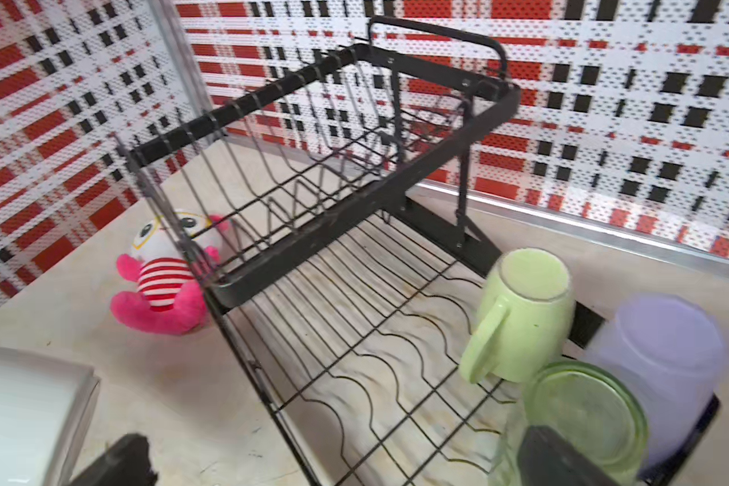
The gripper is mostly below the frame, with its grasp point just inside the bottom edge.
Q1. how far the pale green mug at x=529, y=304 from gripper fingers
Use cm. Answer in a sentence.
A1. From the end effector fingertips to the pale green mug at x=529, y=304 it is 27.2 cm.

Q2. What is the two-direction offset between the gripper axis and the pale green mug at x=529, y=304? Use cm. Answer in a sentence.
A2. To center the pale green mug at x=529, y=304 on the tool axis, the gripper moves 15.9 cm to the right and 9.3 cm down.

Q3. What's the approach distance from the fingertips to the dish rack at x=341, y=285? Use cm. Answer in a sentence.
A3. The forward distance from the fingertips along the gripper's pointing direction to the dish rack at x=341, y=285 is 36.8 cm.

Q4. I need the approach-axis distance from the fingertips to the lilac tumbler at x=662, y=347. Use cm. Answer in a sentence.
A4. For the fingertips to be even with the lilac tumbler at x=662, y=347, the arm must advance 13.2 cm.

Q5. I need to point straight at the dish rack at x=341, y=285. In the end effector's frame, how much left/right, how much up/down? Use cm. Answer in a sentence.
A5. To line the gripper up with the dish rack at x=341, y=285 in its own frame, it should move 0.9 cm to the right and 18.2 cm down.

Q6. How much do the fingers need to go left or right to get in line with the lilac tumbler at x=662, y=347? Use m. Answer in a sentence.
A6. The lateral move that lines the hand up with the lilac tumbler at x=662, y=347 is 0.209 m to the right.

